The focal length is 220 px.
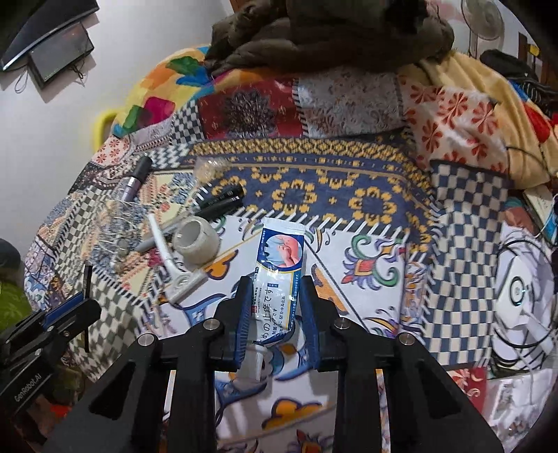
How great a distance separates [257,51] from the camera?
0.26m

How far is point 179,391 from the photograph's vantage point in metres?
0.04

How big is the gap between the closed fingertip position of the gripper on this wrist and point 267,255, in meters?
0.02

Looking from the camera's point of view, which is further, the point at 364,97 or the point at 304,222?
the point at 364,97

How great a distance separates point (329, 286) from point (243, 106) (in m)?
0.33

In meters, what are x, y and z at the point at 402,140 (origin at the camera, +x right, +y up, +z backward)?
(0.176, 0.122, -0.235)

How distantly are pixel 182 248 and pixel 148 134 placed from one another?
51.0 cm

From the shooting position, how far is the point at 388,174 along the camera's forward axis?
185 mm

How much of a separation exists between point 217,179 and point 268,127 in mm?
161

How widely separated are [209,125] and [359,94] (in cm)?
28.1

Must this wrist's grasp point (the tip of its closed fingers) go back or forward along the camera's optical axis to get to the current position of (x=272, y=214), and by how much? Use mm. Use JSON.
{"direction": "forward", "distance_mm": 63}

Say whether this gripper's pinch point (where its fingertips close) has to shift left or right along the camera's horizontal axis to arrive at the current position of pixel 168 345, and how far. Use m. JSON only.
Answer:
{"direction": "left", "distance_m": 0.040}

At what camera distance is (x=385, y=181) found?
0.18m

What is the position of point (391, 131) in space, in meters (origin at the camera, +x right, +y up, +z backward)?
(0.165, 0.137, -0.242)

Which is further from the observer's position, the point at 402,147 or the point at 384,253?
the point at 402,147

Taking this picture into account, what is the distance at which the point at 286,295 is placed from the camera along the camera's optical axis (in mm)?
119

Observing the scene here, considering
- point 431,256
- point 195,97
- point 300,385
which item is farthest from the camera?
point 195,97

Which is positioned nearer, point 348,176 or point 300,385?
point 300,385

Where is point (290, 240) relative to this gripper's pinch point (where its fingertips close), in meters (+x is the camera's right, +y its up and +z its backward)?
(0.011, 0.030, -0.009)

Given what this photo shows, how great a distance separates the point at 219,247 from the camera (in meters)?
0.19

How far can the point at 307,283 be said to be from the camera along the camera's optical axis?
111mm

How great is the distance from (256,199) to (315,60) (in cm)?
23.5

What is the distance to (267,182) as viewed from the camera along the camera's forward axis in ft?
0.71

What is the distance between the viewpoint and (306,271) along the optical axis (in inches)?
6.18

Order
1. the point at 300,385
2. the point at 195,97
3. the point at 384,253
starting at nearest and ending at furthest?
the point at 300,385 < the point at 384,253 < the point at 195,97

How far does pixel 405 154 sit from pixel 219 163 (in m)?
0.22

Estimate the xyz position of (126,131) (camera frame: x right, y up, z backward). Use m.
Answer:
(-0.481, 0.327, -0.531)
